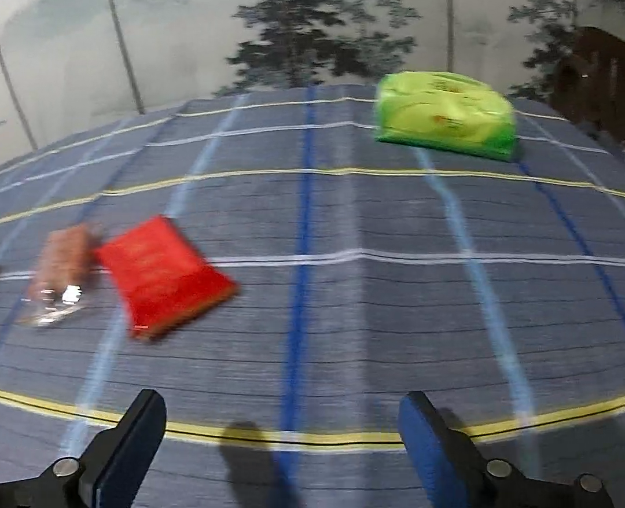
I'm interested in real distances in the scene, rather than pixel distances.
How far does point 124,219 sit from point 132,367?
0.152 meters

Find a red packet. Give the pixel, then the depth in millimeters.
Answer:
[164,277], 184 millimeters

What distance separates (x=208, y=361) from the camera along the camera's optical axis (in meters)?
0.158

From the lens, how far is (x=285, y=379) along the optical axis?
0.488ft

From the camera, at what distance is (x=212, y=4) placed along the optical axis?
0.790 metres

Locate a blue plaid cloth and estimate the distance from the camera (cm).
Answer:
(337,312), 17.7 cm

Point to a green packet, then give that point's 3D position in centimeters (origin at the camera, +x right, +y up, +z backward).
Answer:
(447, 114), at (12.4, 12.9, -29.3)

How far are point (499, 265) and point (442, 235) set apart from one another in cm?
4.2

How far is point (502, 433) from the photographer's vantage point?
120 mm

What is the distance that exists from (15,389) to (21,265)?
14.2cm

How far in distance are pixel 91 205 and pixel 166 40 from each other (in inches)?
32.84

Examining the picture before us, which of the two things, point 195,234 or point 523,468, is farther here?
point 195,234

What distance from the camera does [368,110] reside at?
410mm

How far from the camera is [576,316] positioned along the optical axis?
0.162m

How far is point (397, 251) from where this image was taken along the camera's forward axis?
0.209 metres

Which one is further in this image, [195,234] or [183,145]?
[183,145]

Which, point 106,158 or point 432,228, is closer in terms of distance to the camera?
point 432,228

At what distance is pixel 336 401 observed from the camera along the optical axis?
0.457ft

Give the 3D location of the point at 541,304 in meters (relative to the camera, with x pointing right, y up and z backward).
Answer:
(0.131, -0.024, -0.171)

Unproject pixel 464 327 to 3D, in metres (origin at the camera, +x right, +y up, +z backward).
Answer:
(0.076, -0.035, -0.164)
